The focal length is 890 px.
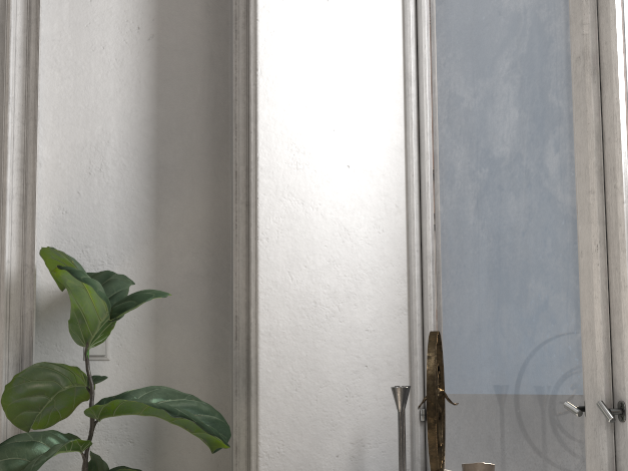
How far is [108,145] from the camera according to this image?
9.23 feet

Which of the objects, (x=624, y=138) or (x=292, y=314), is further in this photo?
(x=292, y=314)

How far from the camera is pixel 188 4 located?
2.96m

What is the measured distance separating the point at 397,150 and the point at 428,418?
1.01 m

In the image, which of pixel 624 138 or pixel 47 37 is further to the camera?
pixel 47 37

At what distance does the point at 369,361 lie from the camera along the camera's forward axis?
8.47 feet

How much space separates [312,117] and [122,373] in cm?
98

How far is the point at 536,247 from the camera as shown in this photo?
2.08 meters

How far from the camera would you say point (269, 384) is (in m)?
2.48

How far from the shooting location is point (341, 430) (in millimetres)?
2528

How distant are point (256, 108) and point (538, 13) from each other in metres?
0.85

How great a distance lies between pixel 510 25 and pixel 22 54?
1.49m

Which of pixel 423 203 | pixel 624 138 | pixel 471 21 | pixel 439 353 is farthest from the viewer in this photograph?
pixel 423 203

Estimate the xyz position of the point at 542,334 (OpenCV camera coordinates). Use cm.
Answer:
(51, 22, 203)

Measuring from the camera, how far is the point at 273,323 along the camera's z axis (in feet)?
8.25

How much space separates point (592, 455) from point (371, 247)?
104 centimetres

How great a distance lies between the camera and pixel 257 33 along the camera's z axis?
8.62ft

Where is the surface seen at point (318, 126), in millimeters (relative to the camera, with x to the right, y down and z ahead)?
(10, -319, 2639)

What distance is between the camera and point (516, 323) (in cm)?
215

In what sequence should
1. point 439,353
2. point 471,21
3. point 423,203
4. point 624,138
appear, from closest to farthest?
point 624,138
point 439,353
point 471,21
point 423,203

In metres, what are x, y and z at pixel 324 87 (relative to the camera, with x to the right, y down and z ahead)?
(0.03, -0.44, 2.66)

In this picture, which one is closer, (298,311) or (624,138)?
(624,138)

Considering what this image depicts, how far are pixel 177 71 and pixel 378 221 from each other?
849 millimetres
